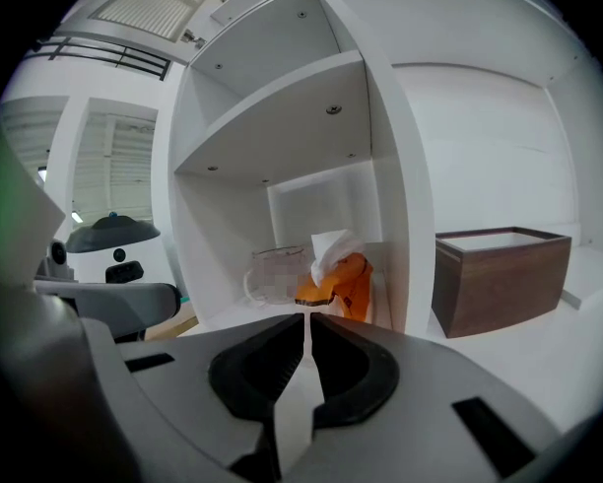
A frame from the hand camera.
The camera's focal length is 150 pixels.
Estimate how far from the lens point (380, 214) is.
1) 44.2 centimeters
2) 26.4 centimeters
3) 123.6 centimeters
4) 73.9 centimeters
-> 2
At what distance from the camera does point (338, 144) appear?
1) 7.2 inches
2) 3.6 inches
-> 1
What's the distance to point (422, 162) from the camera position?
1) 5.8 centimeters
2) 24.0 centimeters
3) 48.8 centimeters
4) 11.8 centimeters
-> 1
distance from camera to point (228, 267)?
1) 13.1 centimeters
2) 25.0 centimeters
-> 2
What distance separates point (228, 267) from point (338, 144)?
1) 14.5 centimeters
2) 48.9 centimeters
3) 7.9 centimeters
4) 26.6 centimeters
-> 4
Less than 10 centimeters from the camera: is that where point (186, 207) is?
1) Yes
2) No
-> 2
